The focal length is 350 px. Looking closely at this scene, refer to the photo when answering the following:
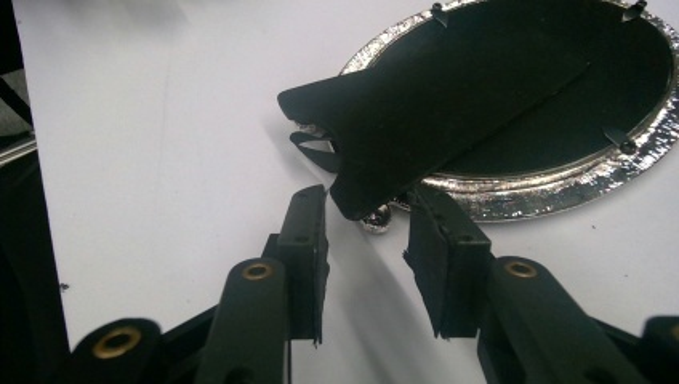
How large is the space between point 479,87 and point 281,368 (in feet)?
0.480

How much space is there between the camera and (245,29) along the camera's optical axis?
7.96 inches

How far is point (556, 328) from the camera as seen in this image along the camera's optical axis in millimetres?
51

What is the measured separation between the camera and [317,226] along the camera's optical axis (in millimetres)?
78

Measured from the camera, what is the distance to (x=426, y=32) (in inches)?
6.94

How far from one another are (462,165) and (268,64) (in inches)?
4.49

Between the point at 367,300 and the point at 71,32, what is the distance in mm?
236

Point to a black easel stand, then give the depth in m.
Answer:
(431,120), 0.144 m

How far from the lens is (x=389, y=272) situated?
123 millimetres

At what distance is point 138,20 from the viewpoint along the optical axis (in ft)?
0.700

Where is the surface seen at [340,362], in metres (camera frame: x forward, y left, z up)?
(0.110, 0.000, -0.054)

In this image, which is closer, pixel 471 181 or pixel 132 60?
pixel 471 181

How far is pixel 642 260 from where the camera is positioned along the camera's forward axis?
4.72 inches

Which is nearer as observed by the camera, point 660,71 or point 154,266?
point 154,266

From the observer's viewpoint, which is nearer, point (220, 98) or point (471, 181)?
point (471, 181)

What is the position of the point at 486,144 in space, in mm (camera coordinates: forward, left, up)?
(143, -60, 19)

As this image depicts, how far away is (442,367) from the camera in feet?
0.352

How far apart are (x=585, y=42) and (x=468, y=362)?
0.521ft
